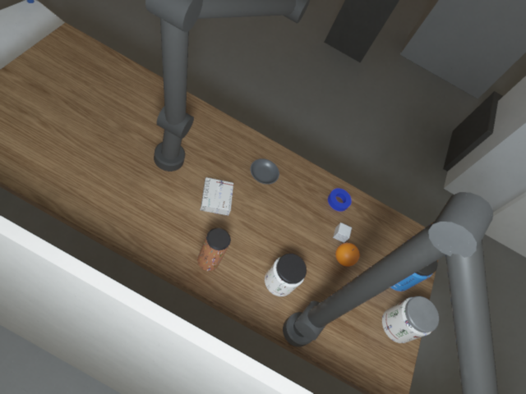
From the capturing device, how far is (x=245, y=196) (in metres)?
1.131

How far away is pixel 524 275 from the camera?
7.826 feet

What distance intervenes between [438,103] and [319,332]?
8.261ft

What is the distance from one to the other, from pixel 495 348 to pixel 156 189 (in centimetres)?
190.9

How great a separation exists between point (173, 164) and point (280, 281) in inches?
15.84

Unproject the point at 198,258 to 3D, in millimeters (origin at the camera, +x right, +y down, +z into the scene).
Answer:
(-150, 142, 986)

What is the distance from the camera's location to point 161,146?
1093mm

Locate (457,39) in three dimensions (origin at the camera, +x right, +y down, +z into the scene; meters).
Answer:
(1.308, -1.059, 2.854)

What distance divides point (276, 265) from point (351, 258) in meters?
0.222

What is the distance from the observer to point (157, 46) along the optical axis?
246.0 centimetres

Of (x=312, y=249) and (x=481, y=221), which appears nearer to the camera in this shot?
(x=481, y=221)

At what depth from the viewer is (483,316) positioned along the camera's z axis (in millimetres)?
514

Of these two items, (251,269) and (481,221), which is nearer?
(481,221)

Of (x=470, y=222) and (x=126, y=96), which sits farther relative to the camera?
(x=126, y=96)

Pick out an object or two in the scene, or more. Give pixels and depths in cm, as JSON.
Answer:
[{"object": "can", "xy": [214, 249], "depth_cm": 89.0}]

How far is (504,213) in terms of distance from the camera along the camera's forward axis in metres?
2.277

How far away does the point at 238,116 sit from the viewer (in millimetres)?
2371

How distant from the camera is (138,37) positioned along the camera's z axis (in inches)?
96.58
